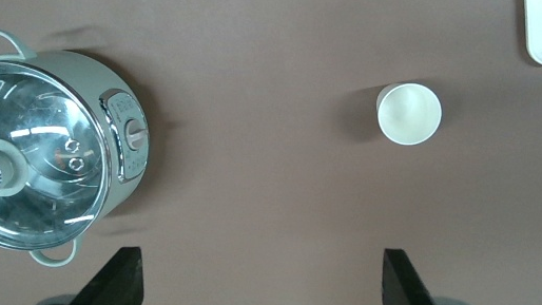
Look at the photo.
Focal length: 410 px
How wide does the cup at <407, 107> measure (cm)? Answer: 7.6 cm
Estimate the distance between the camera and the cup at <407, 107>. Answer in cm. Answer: 50.4 cm
